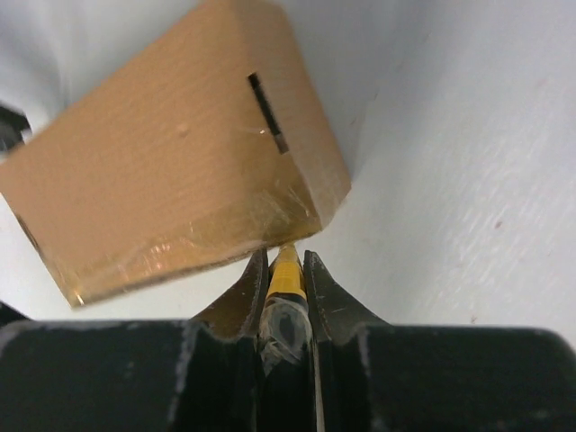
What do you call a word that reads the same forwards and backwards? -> A palindrome
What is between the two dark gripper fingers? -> A yellow-tipped object
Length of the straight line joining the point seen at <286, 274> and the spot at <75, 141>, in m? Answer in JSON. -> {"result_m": 0.129}
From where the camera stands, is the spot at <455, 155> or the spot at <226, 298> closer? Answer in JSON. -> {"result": "spot at <226, 298>"}
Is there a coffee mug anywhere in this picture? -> No, there isn't.
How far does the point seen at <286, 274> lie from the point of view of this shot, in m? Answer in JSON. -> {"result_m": 0.109}
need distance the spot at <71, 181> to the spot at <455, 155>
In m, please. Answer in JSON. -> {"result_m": 0.188}
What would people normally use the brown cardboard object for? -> Packing, storing or shipping things
